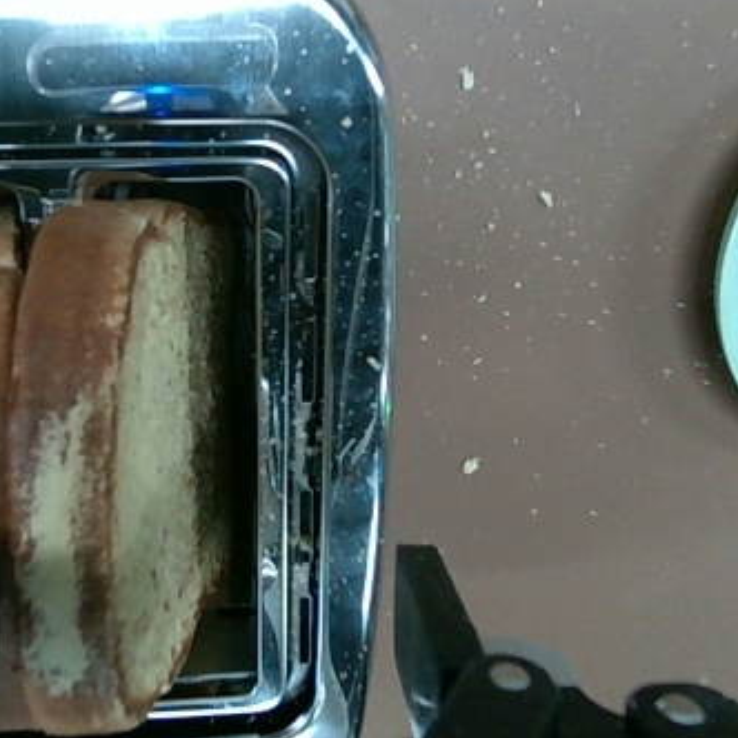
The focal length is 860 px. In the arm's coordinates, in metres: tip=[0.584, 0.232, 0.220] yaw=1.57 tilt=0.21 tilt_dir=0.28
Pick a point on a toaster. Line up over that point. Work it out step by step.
Toaster: at (334, 376)
Where the gripper would land: (195, 526)
Gap right in the image ≈ 0.033 m
Gap up in the image ≈ 0.021 m
Image right, in the arm's axes = (cos(yaw), sin(yaw)) = (cos(1.57), sin(1.57)) = (0.001, 1.000)
Image up, in the arm's axes = (-sin(yaw), cos(yaw)) = (-1.000, 0.001)
Move = gap right × image right + gap up × image up = 0.033 × (0.001, 1.000) + 0.021 × (-1.000, 0.001) = (-0.021, 0.033) m
Goal = tip + move = (0.584, 0.232) + (-0.021, 0.033) = (0.563, 0.265) m
Distance to move = √((-0.021)² + 0.033²) = 0.039 m
Lined up to begin with (within 0.02 m)? 0.039 ≥ 0.02, so no
